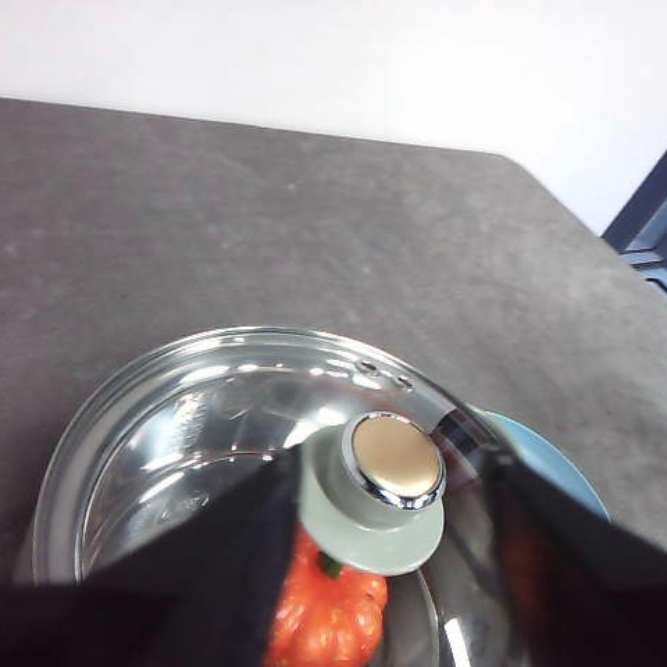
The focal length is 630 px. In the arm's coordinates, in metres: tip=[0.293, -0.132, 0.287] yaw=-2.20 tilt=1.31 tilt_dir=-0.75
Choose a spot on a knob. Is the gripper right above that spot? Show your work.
Knob: at (386, 474)
Where the gripper would land: below the picture
Error right in the picture ≈ 0.031 m
Error up in the picture ≈ 0.068 m
Picture right, in the arm's axes = (cos(yaw), sin(yaw)) = (cos(-2.20), sin(-2.20)) = (-0.589, -0.808)
Picture up, in the arm's axes = (-sin(yaw), cos(yaw)) = (0.808, -0.589)
Move = error right × picture right + error up × picture up = 0.031 × (-0.589, -0.808) + 0.068 × (0.808, -0.589) = (0.037, -0.065) m
Target = tip + move = (0.293, -0.132) + (0.037, -0.065) = (0.330, -0.197) m
Length of the move = √(0.037² + (-0.065)²) = 0.075 m
Lined up (within 0.02 m)? 0.075 ≥ 0.02, so no
